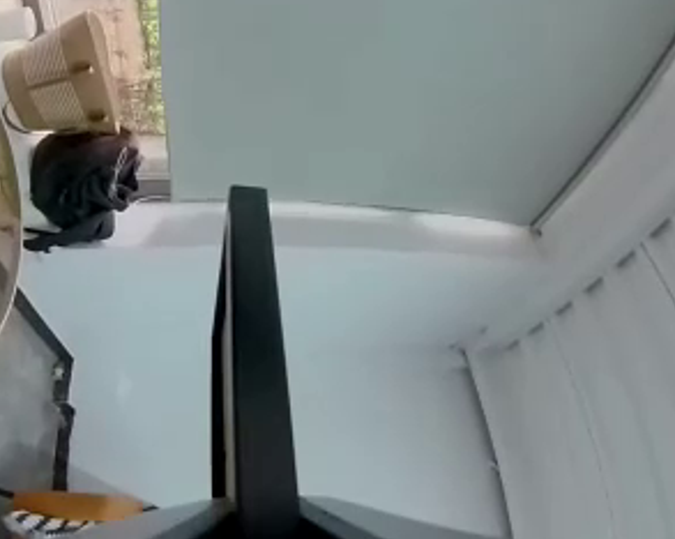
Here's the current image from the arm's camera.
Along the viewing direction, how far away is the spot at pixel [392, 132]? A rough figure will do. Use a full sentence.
The camera sees the spot at pixel [392, 132] at a depth of 120 centimeters.
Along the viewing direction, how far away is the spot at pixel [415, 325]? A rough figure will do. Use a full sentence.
The camera sees the spot at pixel [415, 325] at a depth of 202 centimeters.
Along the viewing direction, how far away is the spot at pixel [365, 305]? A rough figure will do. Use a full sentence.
The camera sees the spot at pixel [365, 305] at a depth of 171 centimeters.
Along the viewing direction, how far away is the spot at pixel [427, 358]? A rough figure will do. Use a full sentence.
The camera sees the spot at pixel [427, 358] at a depth of 233 centimeters.
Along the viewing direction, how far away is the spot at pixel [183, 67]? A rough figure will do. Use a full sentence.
The camera sees the spot at pixel [183, 67] at a depth of 85 centimeters.
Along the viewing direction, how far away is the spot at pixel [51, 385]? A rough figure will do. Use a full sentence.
The camera sees the spot at pixel [51, 385] at a depth of 137 centimeters.
